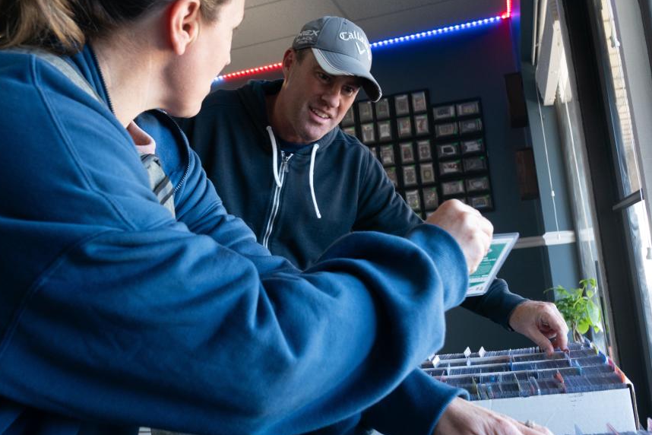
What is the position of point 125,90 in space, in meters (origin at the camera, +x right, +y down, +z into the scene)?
(-0.24, -0.15, 0.75)

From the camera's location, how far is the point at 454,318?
4.91 m

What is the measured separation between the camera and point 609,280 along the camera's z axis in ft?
8.13

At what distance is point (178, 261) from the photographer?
50 centimetres

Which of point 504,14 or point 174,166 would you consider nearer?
point 174,166

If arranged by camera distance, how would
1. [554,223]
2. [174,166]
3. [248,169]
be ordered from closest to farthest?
[174,166] < [248,169] < [554,223]

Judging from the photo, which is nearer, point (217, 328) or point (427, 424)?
point (217, 328)

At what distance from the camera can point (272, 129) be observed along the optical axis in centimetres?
184

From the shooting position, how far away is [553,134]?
14.9ft

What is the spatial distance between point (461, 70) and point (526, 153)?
1.01 m

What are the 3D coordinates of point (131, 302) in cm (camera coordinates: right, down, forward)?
(-15, 6, 48)

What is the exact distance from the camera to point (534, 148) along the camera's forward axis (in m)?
4.46

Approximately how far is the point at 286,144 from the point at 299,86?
171 mm

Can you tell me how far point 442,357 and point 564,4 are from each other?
1829 millimetres

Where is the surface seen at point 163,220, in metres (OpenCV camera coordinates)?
(-0.14, 0.00, 0.56)

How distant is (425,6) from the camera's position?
14.3ft

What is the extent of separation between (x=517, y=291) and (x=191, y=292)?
180 inches

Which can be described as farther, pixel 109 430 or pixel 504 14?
pixel 504 14

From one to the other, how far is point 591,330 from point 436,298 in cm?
309

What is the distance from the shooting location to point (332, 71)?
1.72 meters

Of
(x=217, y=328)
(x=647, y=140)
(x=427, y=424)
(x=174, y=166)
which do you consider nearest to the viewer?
(x=217, y=328)

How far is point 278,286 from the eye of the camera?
0.55 m

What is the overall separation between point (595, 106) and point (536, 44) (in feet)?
6.36
